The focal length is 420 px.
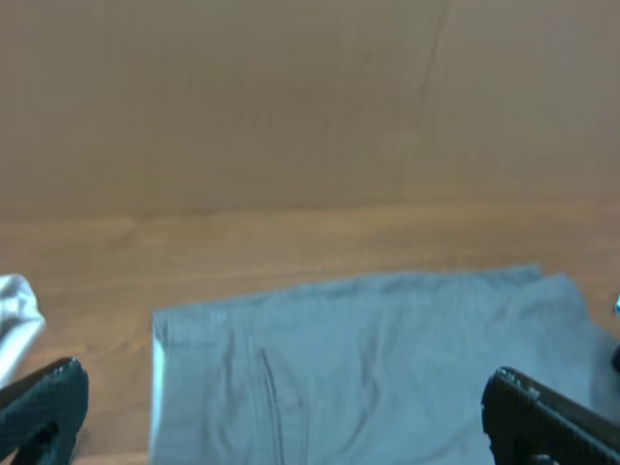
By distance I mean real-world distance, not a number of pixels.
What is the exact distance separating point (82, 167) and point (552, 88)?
71.7 centimetres

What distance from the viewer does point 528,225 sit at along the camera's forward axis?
0.72 m

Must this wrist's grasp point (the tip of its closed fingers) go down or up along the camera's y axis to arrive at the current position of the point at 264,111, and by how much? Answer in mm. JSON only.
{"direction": "up", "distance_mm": 199}

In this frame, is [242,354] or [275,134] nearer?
[242,354]

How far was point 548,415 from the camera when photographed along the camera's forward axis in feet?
0.25

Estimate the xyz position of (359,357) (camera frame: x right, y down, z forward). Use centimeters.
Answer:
(5.2, 13.2, 44.8)

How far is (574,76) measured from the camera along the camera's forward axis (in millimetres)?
678

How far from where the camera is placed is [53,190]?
562mm

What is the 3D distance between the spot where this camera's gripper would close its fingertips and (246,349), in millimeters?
354

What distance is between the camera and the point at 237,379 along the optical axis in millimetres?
403

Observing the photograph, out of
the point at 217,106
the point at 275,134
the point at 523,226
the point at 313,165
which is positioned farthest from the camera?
the point at 523,226

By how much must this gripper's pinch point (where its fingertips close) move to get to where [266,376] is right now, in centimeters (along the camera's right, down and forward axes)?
(-3.7, 10.8, 31.7)

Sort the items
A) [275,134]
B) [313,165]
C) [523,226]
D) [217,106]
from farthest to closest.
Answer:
[523,226] > [313,165] > [275,134] > [217,106]

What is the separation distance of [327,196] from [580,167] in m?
0.49

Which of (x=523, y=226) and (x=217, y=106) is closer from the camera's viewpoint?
(x=217, y=106)

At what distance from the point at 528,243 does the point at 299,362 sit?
0.45m

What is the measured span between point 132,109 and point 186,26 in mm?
124

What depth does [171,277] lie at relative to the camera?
51.8 centimetres

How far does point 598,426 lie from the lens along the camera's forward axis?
0.07m

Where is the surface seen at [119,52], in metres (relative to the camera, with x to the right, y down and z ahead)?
(-0.225, -0.213, 0.482)

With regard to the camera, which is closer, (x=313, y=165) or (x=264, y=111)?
(x=264, y=111)

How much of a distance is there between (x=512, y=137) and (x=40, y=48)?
0.69 m

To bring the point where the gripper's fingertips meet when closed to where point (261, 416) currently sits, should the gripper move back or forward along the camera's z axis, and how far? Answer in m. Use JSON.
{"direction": "forward", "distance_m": 0.283}

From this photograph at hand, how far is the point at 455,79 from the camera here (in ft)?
2.05

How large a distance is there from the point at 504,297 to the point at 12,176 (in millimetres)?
670

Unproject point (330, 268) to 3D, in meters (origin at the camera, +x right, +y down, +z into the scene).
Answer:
(0.026, 0.048, 0.570)

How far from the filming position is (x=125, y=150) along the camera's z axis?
1.821ft
